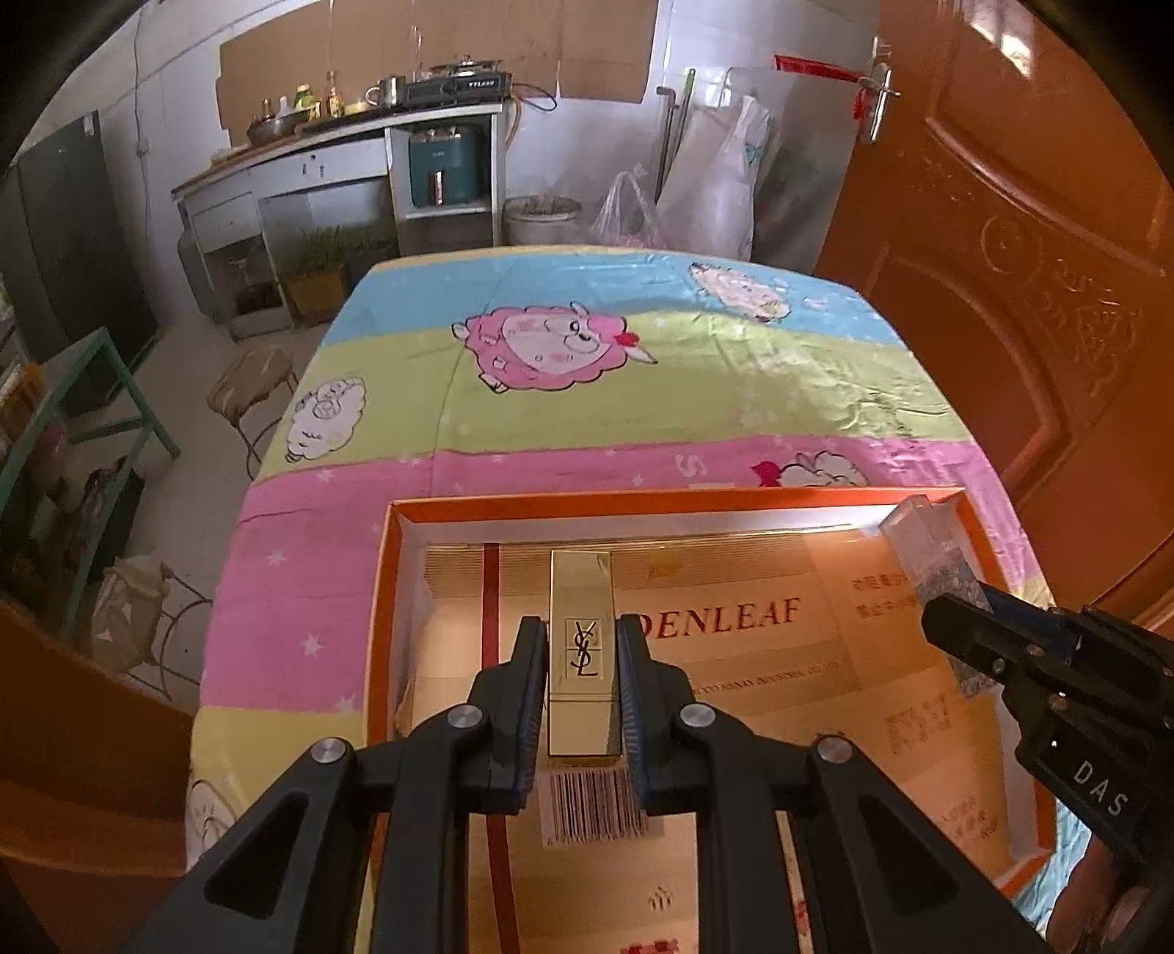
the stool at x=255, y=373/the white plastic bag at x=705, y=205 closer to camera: the stool
